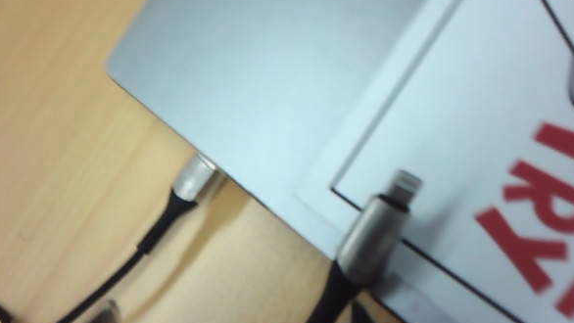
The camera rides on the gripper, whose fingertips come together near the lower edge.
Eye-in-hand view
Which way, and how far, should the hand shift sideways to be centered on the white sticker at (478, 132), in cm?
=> 5.7 centimetres right
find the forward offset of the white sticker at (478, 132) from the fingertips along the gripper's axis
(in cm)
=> 2.7 centimetres
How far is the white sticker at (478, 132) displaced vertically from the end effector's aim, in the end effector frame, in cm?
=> 3.1 centimetres up
